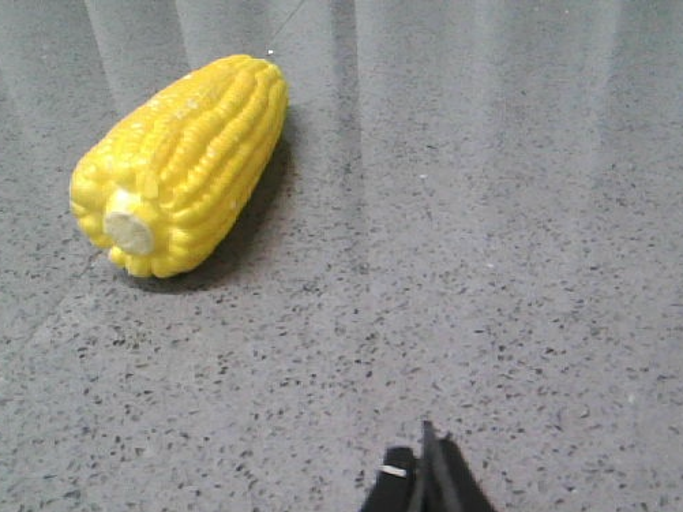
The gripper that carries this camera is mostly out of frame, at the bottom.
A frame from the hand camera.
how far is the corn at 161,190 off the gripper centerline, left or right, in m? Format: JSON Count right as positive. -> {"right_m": -0.08}
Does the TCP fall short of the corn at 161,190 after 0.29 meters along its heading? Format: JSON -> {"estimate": false}
